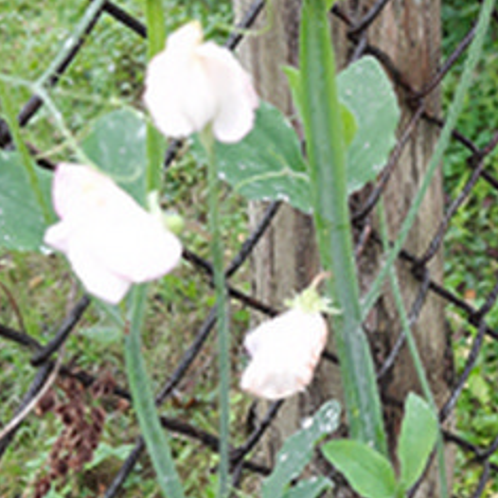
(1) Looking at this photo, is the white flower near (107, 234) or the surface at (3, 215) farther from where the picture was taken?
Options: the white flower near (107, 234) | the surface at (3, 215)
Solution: the surface at (3, 215)
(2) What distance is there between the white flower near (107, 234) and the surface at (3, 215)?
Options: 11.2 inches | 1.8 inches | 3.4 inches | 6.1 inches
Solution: 3.4 inches
